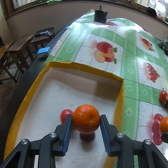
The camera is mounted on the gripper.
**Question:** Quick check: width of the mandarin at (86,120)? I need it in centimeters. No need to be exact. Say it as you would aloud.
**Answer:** three centimetres

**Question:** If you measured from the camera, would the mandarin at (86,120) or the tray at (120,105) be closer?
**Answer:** the mandarin

